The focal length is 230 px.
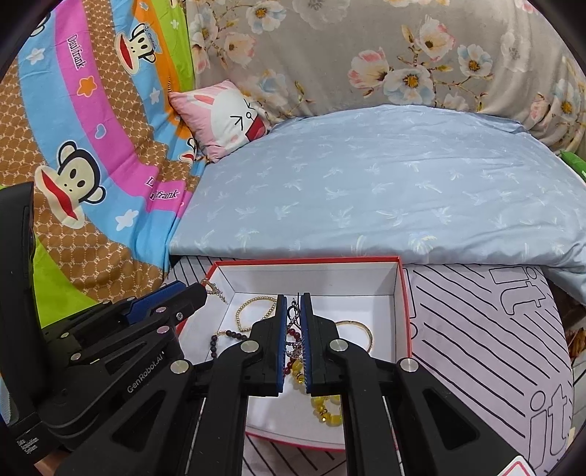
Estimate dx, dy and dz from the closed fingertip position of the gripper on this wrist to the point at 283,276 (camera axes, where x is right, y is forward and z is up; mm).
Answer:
(-14, 144, 0)

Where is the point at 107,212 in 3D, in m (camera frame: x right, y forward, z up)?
(-0.434, 0.388, 0.077)

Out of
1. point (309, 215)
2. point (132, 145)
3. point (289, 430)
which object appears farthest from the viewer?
point (132, 145)

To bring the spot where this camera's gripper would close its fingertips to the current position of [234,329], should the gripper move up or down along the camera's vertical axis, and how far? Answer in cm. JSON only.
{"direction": "down", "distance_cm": 7.2}

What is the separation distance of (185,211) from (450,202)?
55.6cm

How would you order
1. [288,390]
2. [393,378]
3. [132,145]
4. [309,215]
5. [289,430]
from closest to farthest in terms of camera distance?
[393,378] → [289,430] → [288,390] → [309,215] → [132,145]

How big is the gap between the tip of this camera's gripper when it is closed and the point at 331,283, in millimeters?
140

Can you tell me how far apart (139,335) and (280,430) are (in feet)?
0.55

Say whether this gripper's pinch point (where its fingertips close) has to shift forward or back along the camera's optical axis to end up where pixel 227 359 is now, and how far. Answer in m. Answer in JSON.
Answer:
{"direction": "back", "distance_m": 0.061}

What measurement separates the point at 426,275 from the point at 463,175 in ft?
0.89

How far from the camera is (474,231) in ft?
0.80

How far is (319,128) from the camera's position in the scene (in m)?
0.76

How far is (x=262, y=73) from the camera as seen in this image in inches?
30.38

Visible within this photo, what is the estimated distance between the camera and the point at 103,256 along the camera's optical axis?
0.35 m

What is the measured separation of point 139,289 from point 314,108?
0.95 meters

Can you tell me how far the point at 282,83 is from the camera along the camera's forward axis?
0.80 metres

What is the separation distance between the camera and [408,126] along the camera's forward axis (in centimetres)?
63.3

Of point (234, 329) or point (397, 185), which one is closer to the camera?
point (234, 329)

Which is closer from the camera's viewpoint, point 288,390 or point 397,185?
point 288,390

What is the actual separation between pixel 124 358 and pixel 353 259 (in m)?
0.22

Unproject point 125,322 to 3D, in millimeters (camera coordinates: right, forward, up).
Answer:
(-116, 117, -52)

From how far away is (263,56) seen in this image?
2.318ft

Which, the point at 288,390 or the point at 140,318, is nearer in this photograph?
the point at 140,318

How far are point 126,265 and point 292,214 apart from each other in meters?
0.36

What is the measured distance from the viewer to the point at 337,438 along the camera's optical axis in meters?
0.15

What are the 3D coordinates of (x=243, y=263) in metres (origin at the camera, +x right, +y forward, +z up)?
(-0.063, 0.275, -0.022)

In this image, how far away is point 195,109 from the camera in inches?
26.67
